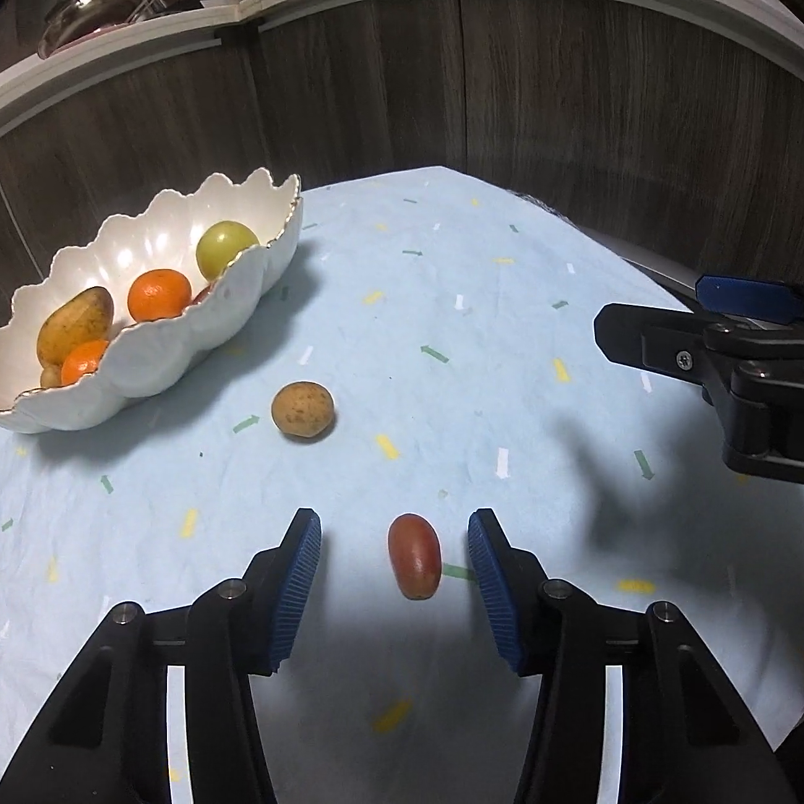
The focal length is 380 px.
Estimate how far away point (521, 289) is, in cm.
22.3
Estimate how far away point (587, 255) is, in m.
0.242
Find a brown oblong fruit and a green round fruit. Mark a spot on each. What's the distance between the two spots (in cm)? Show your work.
Brown oblong fruit: pixel (414, 545), depth ≈ 12.2 cm
Green round fruit: pixel (224, 238), depth ≈ 22.0 cm
Difference in the image plane ≈ 20.7 cm
Depth difference = 22.0 - 12.2 = 9.8 cm
Distance = √(difference in the image plane² + depth difference²) = √(20.7² + 9.8²) = 22.9 cm
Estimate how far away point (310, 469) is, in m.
0.160
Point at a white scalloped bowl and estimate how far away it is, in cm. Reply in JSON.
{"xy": [149, 355], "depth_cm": 14.1}
